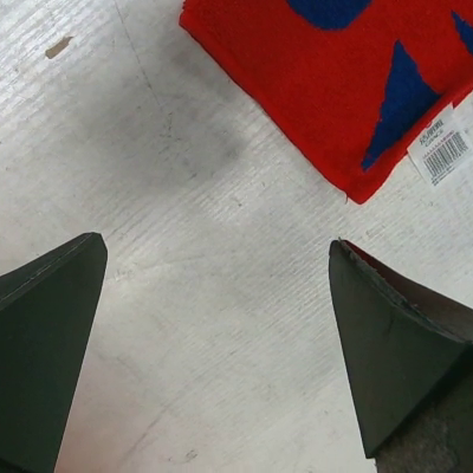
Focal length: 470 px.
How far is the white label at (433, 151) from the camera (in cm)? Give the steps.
Actual size ≈ 2.9 cm
Edge pixels: (415, 165), (463, 130)
Size in pixels = √((463 - 415)² + (165 - 130)²) = 59 px
Distance from the camera = focal length · actual size / size in pixels = 470 · 2.9 / 59 = 23.1 cm
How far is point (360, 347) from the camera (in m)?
0.12
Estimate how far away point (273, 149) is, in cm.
21.5
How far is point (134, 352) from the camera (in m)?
0.24
